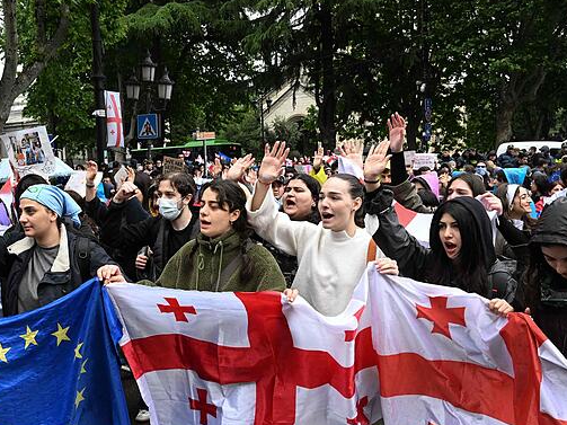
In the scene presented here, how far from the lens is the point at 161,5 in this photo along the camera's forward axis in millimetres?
27849

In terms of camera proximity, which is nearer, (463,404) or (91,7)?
(463,404)

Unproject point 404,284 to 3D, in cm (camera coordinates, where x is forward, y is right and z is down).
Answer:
(321, 62, 37)

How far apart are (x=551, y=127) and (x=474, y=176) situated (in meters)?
44.5

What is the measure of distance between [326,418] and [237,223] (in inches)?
47.3

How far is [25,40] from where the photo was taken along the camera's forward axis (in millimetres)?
30831

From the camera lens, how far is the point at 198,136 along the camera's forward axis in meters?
14.5

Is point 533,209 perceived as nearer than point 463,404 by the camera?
No

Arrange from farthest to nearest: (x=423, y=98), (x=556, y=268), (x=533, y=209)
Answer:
(x=423, y=98)
(x=533, y=209)
(x=556, y=268)

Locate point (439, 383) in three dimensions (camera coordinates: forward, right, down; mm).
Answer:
(3142, 780, 865)

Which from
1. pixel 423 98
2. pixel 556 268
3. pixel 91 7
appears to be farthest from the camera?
pixel 423 98

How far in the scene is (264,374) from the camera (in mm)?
3312

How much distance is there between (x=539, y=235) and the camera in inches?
106

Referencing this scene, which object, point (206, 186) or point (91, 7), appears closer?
point (206, 186)

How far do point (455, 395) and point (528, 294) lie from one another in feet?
2.06

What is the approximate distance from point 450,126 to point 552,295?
98.6 ft

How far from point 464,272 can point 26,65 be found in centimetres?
1277

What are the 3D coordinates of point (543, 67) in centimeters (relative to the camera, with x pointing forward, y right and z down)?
(2669, 1088, -610)

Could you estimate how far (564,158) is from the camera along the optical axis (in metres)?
13.9

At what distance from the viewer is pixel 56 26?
1385 cm

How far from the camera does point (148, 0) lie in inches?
1114

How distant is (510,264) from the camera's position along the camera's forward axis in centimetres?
347

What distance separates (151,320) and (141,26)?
22.4 metres
